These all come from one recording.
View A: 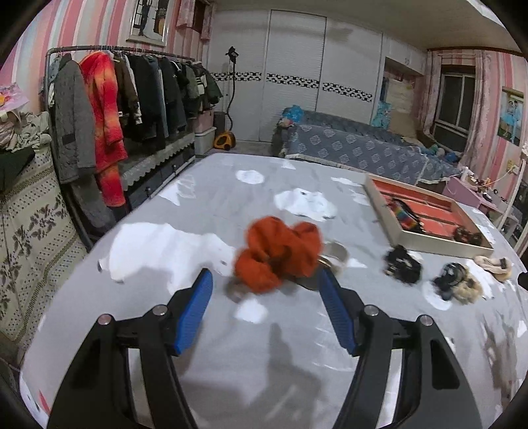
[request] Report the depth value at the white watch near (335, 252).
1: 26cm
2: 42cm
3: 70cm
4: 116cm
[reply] 1
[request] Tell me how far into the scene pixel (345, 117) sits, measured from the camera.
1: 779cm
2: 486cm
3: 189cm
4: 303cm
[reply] 4
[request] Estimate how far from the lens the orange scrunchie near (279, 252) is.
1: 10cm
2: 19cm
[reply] 2
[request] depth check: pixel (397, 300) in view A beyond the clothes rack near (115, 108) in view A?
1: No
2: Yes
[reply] 1
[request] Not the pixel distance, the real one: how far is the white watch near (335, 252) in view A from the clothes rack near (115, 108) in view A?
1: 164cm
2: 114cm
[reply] 2
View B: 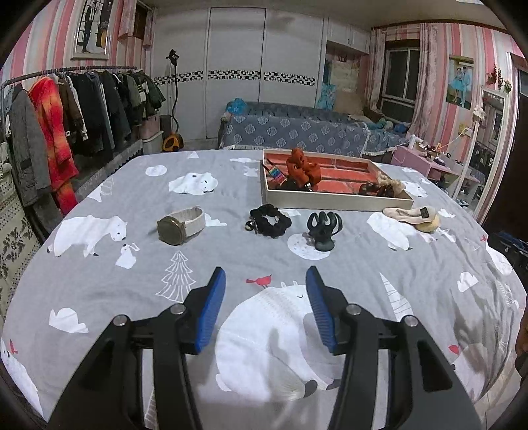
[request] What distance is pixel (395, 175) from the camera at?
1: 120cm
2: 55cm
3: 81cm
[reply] 2
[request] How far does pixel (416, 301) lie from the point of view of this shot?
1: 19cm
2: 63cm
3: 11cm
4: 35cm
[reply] 1
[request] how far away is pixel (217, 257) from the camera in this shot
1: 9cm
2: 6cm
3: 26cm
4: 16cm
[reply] 3
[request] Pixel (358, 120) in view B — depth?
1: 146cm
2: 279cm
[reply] 2
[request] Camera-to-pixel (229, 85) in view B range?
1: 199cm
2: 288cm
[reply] 2
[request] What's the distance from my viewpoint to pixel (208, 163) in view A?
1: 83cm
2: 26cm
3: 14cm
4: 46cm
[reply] 4
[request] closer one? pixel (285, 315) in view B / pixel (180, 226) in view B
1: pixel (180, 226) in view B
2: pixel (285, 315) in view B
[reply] 2
